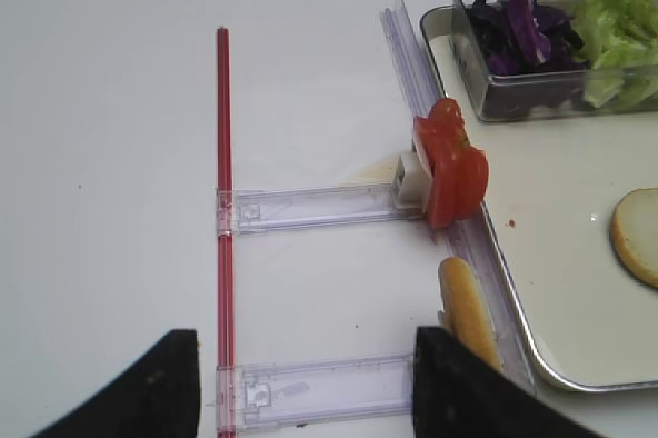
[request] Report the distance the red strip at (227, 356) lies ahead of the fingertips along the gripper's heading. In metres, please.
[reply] 0.194m
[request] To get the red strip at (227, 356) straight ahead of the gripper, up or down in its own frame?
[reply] down
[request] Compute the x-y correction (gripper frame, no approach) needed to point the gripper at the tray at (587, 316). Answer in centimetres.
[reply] right: 18.6cm, down: 10.6cm
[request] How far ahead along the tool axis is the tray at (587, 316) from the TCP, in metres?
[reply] 0.210m
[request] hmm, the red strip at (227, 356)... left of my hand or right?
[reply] left
